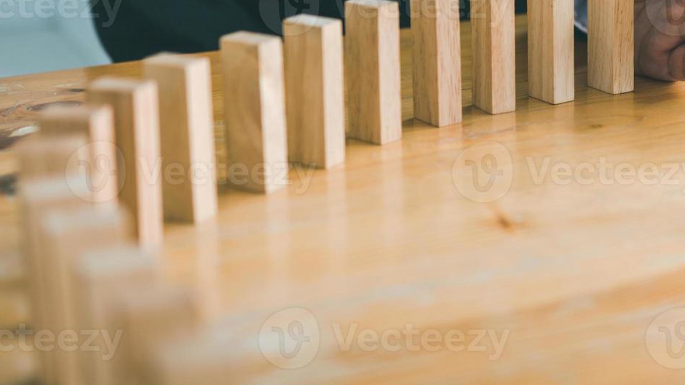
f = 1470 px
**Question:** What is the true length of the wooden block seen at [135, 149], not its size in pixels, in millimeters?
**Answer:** 74 mm

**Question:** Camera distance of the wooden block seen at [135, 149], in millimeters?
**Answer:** 641 mm

